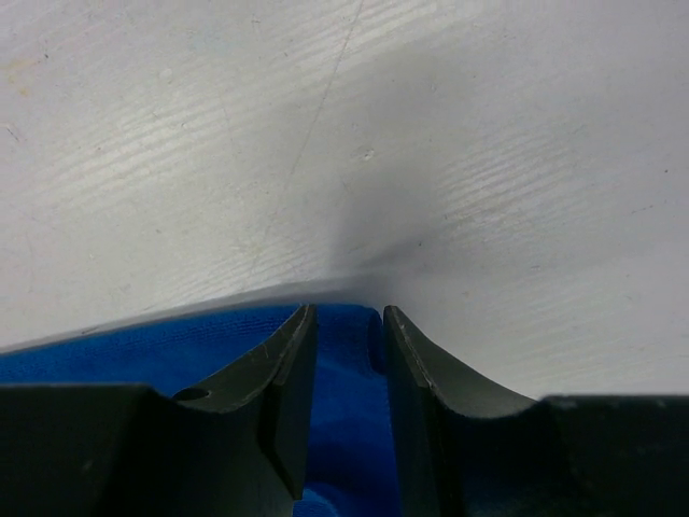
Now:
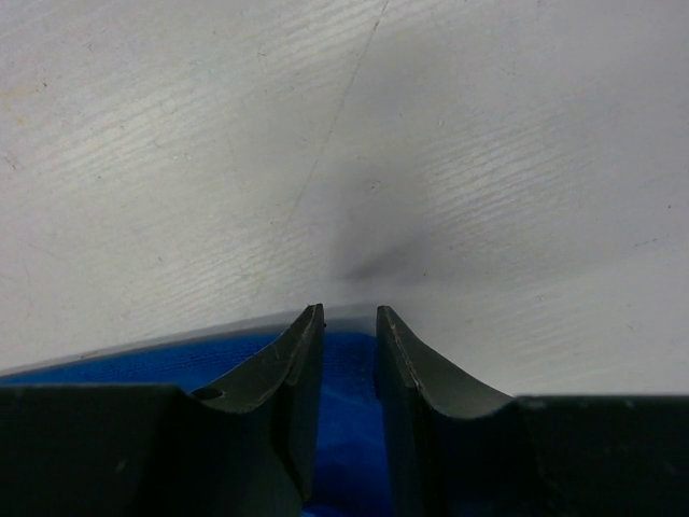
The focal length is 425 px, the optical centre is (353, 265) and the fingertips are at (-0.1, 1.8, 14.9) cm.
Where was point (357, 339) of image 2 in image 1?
[351, 310]
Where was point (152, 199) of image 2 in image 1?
[150, 170]
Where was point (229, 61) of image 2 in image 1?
[224, 29]
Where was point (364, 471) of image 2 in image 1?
[361, 449]
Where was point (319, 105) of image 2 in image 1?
[312, 71]
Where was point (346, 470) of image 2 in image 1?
[343, 447]
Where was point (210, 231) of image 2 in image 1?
[207, 201]
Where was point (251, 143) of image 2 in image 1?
[246, 112]
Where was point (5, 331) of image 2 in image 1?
[8, 306]
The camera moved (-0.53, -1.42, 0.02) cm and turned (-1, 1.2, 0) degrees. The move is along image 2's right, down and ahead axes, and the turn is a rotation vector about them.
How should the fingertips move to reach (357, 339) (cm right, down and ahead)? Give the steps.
Same point in image 1: (351, 310)
Lens distortion: small
With the camera's turn undone = (351, 310) rotated by (1, -1.2, 0) degrees = (342, 303)
Disparity in y = 303 - 339 = -36 px
Pixels from centre = 303 - 265 = 38 px
Depth = (focal length * move down - pixels from centre * move ahead) / disparity = (425 * (-1.42) - 38 * 0.02) / (-36) = (-603.5 - 0.76) / (-36) = -604.26 / (-36) = 16.8 cm
Right of the camera = (x - centre x) * depth / focal length = (357 - 353) * 16.8 / 425 = 0.2 cm
Down from the camera = (y - centre y) * depth / focal length = (339 - 265) * 16.8 / 425 = 2.9 cm
From the fingertips = (right, down, depth) - fingertips = (0.2, 2.9, 16.8) - (-0.1, 1.8, 14.9) = (0.3, 1.1, 1.9) cm
Between the fingers? no
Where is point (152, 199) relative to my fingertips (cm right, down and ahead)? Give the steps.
Same point in image 1: (150, 170)
Lens distortion: small
With the camera's turn undone = (150, 170) rotated by (1, -1.2, 0) degrees = (138, 161)
Disparity in y = 161 - 199 = -38 px
Pixels from centre = 161 - 265 = -104 px
Depth = (focal length * move down - pixels from centre * move ahead) / disparity = (425 * (-1.42) - (-104) * 0.02) / (-38) = (-603.5 - (-2.08)) / (-38) = -601.42 / (-38) = 15.8 cm
Right of the camera = (x - centre x) * depth / focal length = (152 - 353) * 15.8 / 425 = -7.5 cm
Down from the camera = (y - centre y) * depth / focal length = (199 - 265) * 15.8 / 425 = -2.5 cm
From the fingertips = (right, down, depth) - fingertips = (-7.5, -2.5, 15.8) - (-0.1, 1.8, 14.9) = (-7.4, -4.3, 0.9) cm
Between the fingers? no
